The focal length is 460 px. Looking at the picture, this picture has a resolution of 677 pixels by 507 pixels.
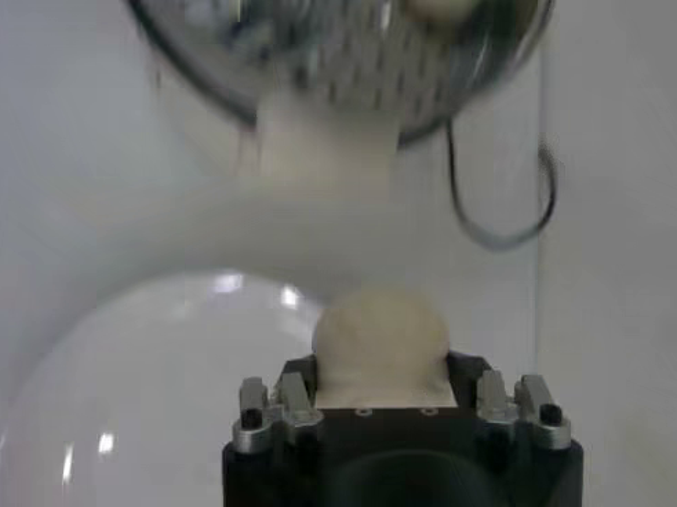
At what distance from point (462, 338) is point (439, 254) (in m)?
0.098

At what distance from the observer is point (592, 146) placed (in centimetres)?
58.0

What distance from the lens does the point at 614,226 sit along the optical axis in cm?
57.8

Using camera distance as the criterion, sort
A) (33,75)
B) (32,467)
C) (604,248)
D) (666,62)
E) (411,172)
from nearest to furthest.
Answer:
(32,467) < (33,75) < (411,172) < (604,248) < (666,62)

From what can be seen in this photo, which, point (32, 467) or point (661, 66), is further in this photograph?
point (661, 66)

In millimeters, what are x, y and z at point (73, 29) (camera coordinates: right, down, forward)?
(-235, -200, 419)

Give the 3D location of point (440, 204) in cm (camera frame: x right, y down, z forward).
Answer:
(11.6, -5.5, 50.9)

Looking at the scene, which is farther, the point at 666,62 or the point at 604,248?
the point at 666,62

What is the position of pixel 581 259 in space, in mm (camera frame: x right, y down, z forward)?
(308, 8, 557)

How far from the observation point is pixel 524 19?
12.22 inches

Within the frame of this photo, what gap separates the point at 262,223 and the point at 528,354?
342 mm

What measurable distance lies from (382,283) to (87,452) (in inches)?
11.98

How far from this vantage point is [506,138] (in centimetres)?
54.2

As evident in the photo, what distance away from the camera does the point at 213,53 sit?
0.927 feet

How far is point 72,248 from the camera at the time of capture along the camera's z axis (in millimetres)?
402

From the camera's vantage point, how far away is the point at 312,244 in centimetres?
46.3

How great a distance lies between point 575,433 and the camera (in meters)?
0.530

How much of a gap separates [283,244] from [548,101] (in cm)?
38.8

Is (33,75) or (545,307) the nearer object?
(33,75)

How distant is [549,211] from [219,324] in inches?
16.08

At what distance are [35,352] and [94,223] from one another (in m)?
0.116

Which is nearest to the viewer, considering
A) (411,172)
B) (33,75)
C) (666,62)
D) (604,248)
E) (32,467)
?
(32,467)

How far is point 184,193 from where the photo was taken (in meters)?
0.432
